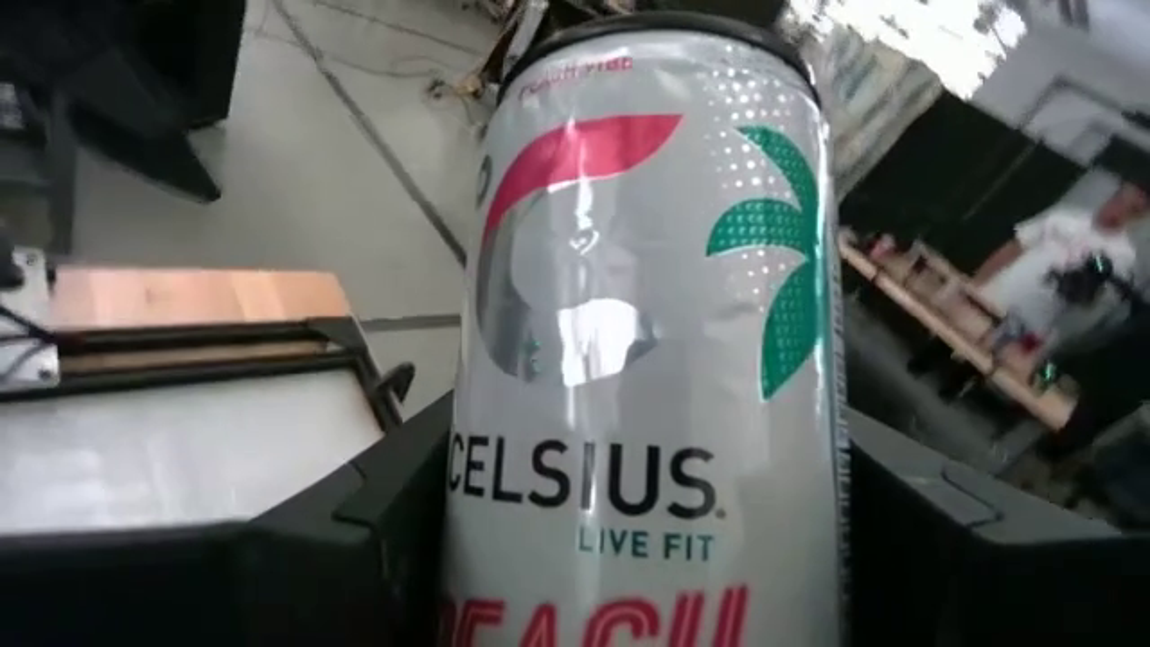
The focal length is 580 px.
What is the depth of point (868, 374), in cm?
256.7
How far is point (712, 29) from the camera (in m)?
0.077
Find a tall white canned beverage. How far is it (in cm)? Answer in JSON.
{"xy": [649, 468], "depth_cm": 6.2}
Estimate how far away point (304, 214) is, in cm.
225.3
